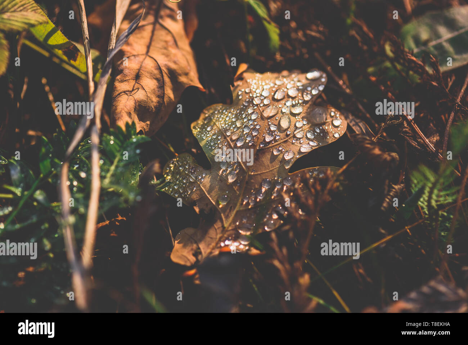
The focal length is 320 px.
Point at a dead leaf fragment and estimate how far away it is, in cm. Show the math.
Location: (273, 154)
Opposite edges: (176, 261), (316, 70)
Size in pixels = sqrt((316 - 176)^2 + (261 - 70)^2) = 237 px
Actual size: about 8.0 cm
Distance = focal length * actual size / size in pixels = 320 * 8.0 / 237 = 10.8 cm
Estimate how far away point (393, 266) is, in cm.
9.6
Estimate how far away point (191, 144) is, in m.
0.12
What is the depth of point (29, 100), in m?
0.12
